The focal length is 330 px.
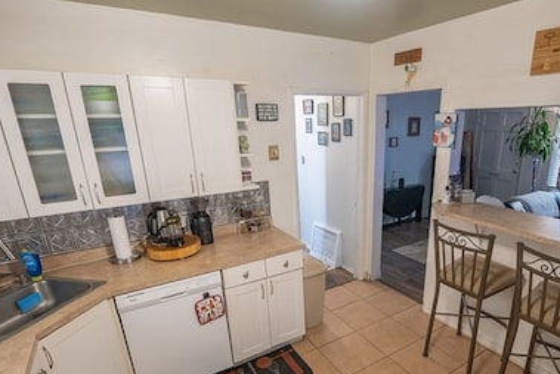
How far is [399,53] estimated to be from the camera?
9.63 feet

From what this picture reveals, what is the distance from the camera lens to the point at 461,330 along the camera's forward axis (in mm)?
2445

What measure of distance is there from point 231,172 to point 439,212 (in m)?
1.60

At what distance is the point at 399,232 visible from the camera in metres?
5.18

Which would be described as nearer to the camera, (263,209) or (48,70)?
(48,70)

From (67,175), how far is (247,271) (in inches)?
46.3

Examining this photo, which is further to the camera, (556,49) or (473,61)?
(473,61)

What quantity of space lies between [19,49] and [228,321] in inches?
79.2

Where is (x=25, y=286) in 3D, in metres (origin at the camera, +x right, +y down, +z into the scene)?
(-1.39, 0.59, 2.06)

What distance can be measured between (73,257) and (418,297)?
2.95 metres

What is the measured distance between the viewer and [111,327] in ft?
6.39

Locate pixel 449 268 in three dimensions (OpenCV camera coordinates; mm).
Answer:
(1255, 601, 2165)

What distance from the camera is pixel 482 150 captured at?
5343 millimetres

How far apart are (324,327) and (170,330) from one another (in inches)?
52.5

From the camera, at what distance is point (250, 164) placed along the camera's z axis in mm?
2902

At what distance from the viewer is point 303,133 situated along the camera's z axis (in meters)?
4.31

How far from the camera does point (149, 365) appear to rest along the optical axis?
206 centimetres

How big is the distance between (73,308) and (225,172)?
1.20m

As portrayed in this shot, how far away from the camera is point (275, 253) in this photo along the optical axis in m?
2.31

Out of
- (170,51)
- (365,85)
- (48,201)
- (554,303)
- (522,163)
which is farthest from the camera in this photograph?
(522,163)

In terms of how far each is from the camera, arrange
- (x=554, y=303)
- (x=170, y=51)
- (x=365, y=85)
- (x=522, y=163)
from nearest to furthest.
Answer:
(x=554, y=303) → (x=170, y=51) → (x=365, y=85) → (x=522, y=163)

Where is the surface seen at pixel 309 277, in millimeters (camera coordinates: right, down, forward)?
(277, 776, 2669)

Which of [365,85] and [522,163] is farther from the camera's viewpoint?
[522,163]
